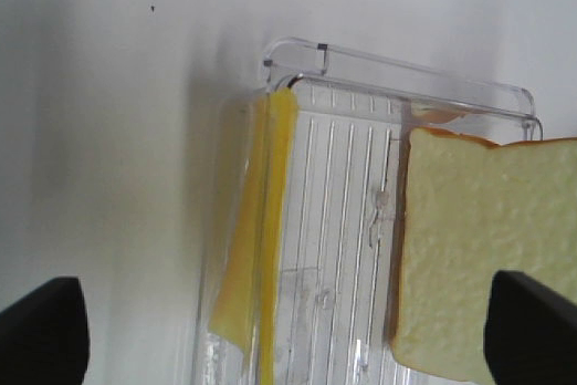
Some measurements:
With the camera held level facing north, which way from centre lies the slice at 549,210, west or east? East.
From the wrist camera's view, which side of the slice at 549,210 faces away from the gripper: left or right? Right.
